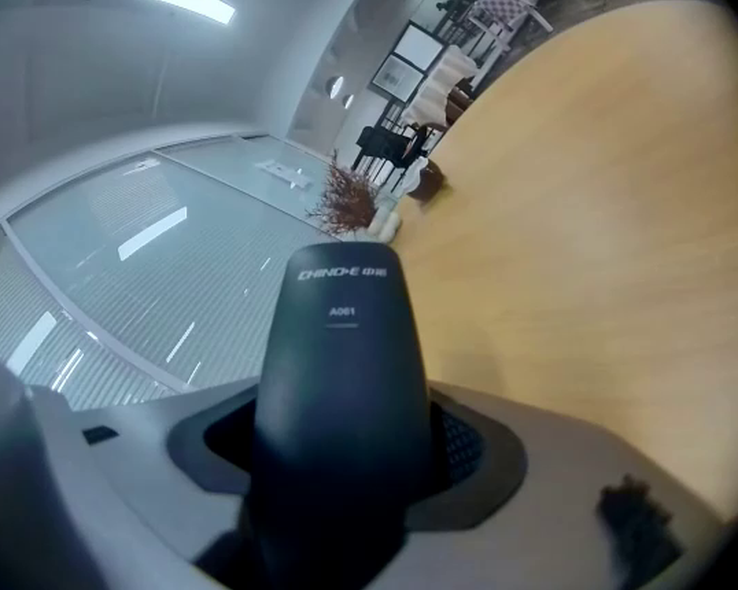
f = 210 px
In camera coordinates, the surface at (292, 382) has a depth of 0.07 m.
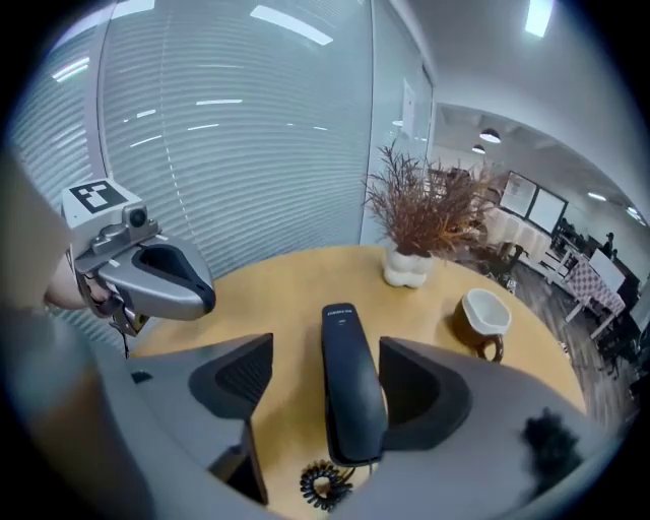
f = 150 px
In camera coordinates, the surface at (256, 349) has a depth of 0.07 m.
